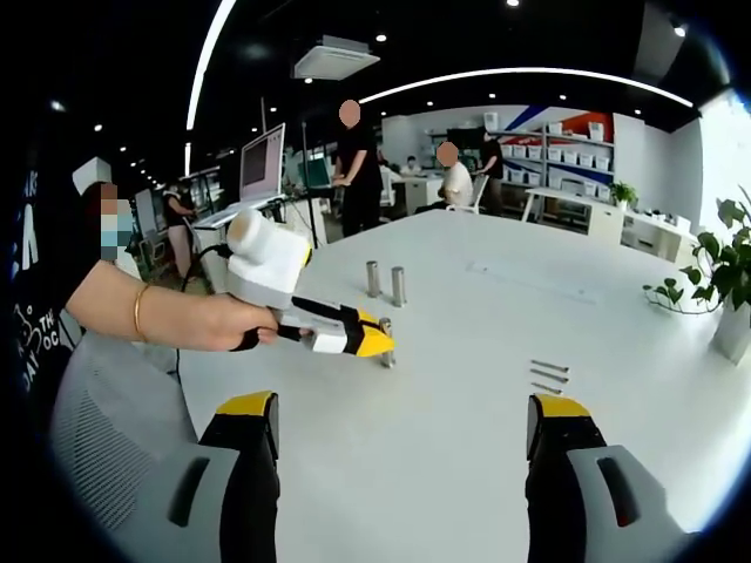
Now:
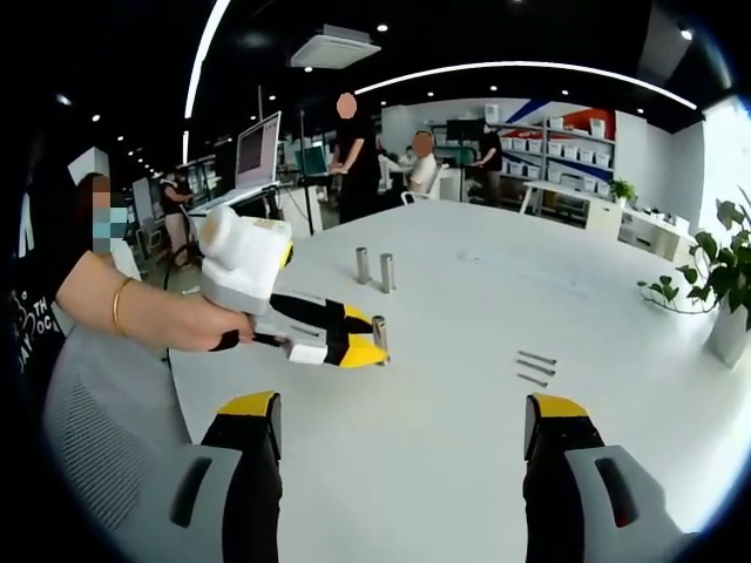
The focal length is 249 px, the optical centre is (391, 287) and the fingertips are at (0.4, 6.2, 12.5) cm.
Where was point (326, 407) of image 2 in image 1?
[336, 412]
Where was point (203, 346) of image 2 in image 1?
[225, 346]
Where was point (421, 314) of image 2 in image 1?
[433, 326]
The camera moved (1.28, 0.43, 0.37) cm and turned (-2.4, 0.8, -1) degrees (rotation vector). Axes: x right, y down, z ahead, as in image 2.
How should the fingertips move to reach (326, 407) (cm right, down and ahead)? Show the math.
Match in image 1: (336, 412)
Lens distortion: too large to triangulate
Depth ≈ 22.5 cm
Right of the camera ≈ -6.5 cm
Down from the camera ≈ 12.2 cm
Offset = (right, down, depth) − fingertips = (-6.5, 12.2, 22.5) − (0.4, 6.2, 12.5) = (-6.9, 6.0, 10.0) cm
Between the fingers? no
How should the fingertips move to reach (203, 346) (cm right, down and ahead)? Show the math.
Match in image 1: (225, 346)
Lens distortion: too large to triangulate
Depth ≈ 16.7 cm
Right of the camera ≈ -16.4 cm
Down from the camera ≈ 5.2 cm
Offset = (right, down, depth) − fingertips = (-16.4, 5.2, 16.7) − (0.4, 6.2, 12.5) = (-16.8, -1.0, 4.2) cm
Between the fingers? no
